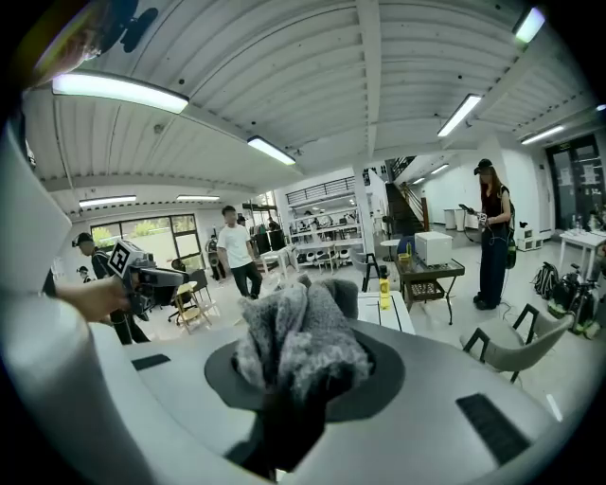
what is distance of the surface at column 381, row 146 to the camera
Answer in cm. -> Roughly 310 centimetres.
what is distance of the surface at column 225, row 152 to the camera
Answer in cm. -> Roughly 234 centimetres.
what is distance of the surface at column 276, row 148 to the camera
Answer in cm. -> Roughly 213 centimetres.
